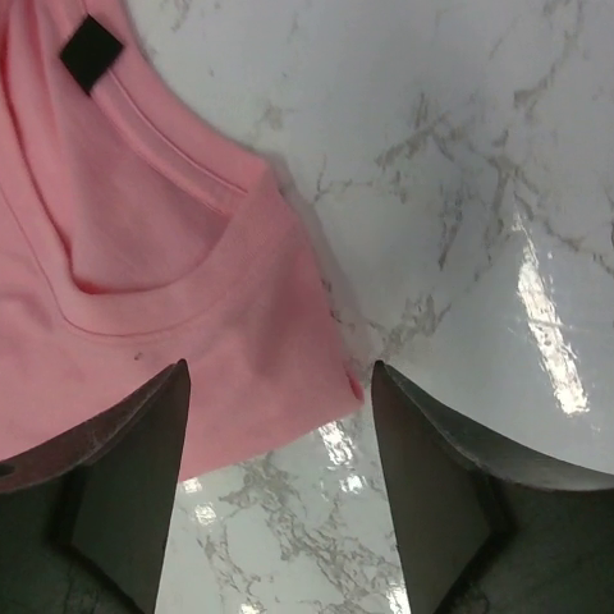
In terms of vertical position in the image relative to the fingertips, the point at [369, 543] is further down.
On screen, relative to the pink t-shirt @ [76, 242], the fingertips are lower.
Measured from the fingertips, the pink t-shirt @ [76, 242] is 9.5 cm away.
